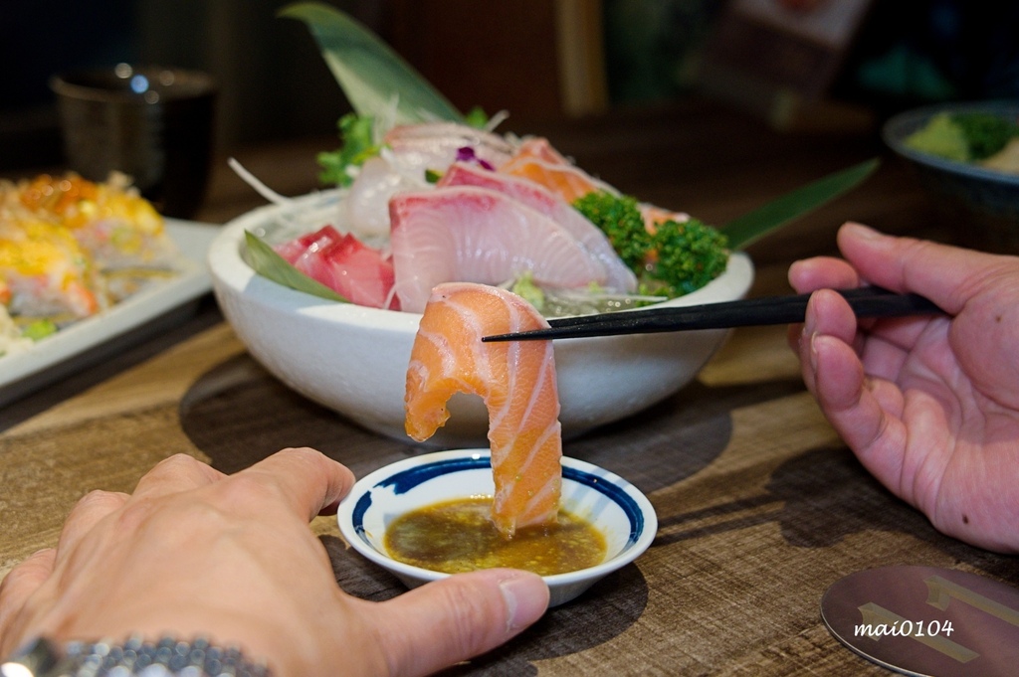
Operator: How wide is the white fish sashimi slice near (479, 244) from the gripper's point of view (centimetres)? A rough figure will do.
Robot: Around 3cm, I'd say.
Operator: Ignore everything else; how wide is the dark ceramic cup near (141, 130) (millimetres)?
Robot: 86mm
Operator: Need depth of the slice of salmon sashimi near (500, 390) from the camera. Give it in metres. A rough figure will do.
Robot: I'd estimate 0.47m.
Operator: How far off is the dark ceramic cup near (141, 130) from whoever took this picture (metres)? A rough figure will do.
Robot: The camera is 0.75m from the dark ceramic cup near (141, 130).
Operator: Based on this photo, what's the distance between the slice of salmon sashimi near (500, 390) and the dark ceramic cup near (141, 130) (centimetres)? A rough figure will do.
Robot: I'd say 34cm.
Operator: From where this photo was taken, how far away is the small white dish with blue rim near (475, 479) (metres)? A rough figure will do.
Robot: The camera is 0.51m from the small white dish with blue rim near (475, 479).
